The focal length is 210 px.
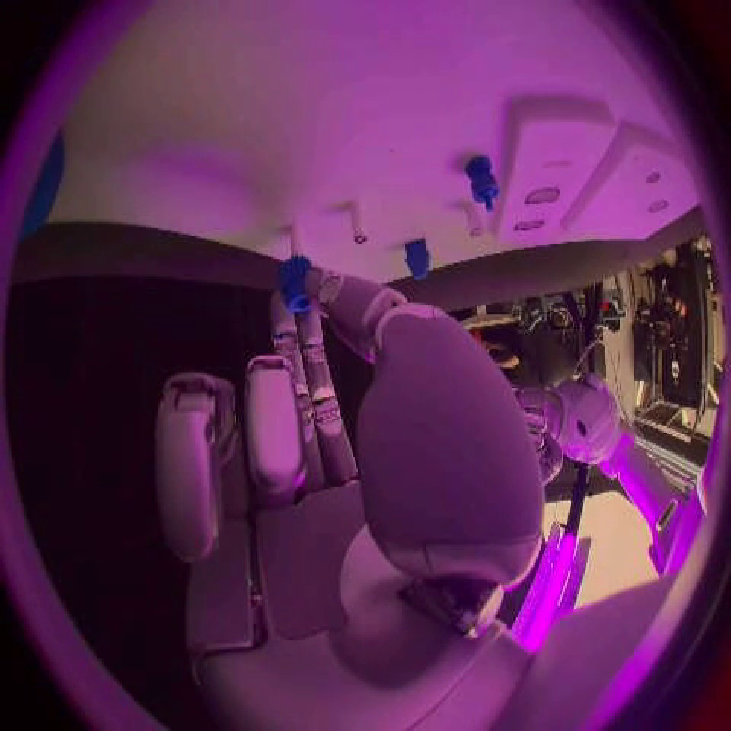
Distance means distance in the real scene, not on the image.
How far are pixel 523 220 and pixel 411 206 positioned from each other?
85 mm

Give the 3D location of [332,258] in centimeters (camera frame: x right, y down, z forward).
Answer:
(-2.4, -7.6, 17.1)

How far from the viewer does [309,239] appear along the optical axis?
136 mm

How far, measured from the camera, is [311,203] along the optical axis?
0.326 feet

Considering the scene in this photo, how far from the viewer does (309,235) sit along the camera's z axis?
0.426ft

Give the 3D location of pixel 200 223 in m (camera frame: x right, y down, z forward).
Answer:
(-0.091, -0.065, 0.085)

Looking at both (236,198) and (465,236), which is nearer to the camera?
(236,198)

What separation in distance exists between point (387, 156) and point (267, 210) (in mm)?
68

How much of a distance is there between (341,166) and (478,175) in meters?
0.07

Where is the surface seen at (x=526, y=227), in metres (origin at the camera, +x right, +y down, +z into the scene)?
(0.130, -0.086, 0.115)

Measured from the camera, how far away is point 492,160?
0.07 metres

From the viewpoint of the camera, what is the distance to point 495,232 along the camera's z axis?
13.4cm

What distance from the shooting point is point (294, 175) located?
0.08 metres

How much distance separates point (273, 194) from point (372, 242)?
88mm

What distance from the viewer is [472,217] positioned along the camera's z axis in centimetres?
11.0

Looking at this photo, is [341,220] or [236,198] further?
[341,220]

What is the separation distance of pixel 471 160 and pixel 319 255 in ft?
0.41

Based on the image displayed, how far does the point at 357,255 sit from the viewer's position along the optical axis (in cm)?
17.3

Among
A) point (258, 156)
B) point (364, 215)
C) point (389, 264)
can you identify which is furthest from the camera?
point (389, 264)

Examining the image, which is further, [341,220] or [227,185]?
[341,220]

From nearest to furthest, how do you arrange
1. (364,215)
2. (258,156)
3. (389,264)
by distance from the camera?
(258,156)
(364,215)
(389,264)

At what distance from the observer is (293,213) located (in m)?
0.10
